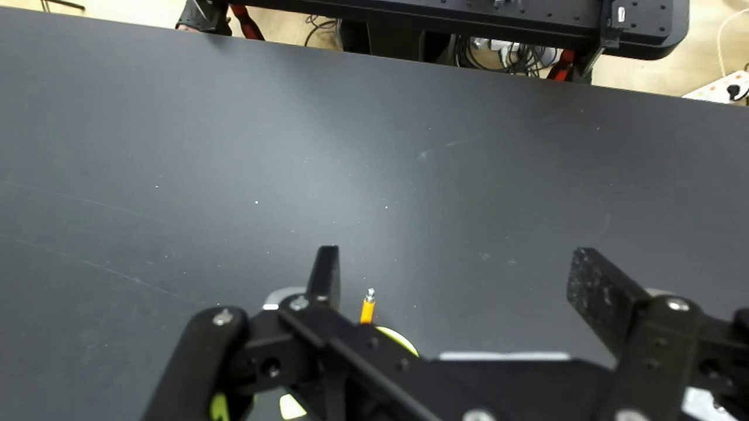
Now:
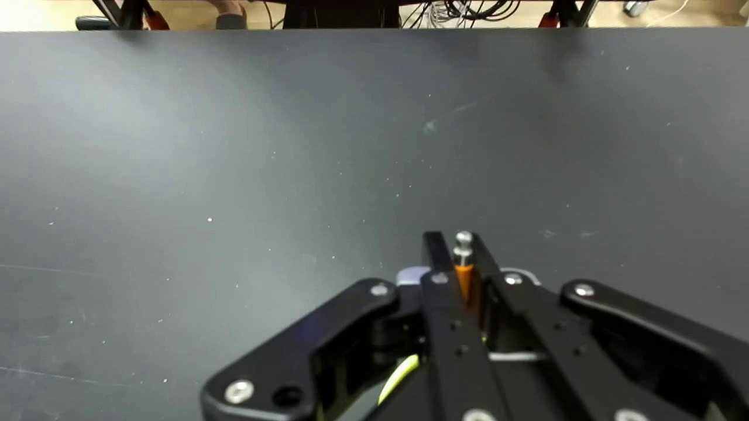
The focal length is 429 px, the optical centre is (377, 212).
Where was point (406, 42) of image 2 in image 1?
[426, 77]
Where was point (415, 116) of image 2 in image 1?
[415, 145]
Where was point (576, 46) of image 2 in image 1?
[563, 101]
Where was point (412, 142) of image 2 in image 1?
[407, 167]
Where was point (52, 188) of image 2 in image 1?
[158, 160]
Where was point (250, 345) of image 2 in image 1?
[271, 293]
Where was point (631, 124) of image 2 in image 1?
[583, 180]
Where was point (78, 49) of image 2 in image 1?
[180, 47]
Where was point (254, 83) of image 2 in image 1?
[301, 97]
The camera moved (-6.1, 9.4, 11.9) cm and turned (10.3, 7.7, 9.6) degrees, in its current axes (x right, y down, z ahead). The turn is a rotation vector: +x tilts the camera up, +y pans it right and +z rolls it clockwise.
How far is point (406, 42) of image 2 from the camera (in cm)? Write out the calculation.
In image 1: (426, 77)
Lens distortion: small
With the camera's turn undone = (426, 77) rotated by (-10.3, -7.7, -9.6) degrees = (352, 157)
Parallax in y = 157 − 42 = 115 px
Pixels from centre = 157 − 212 = -55 px
Depth = (focal length × move down − pixels from centre × move ahead) / parallax = (429 × 9.4 − (-55) × 11.9) / 115 = (4032.6 − (-654.5)) / 115 = 4687.1 / 115 = 40.8 cm
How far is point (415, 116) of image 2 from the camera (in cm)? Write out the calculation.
In image 1: (415, 145)
Lens distortion: small
With the camera's turn undone = (415, 145) rotated by (-10.3, -7.7, -9.6) degrees = (352, 222)
Parallax in y = 222 − 116 = 106 px
Pixels from centre = 222 − 212 = 10 px
Depth = (focal length × move down − pixels from centre × move ahead) / parallax = (429 × 9.4 − 10 × 11.9) / 106 = (4032.6 − 119) / 106 = 3913.6 / 106 = 36.9 cm
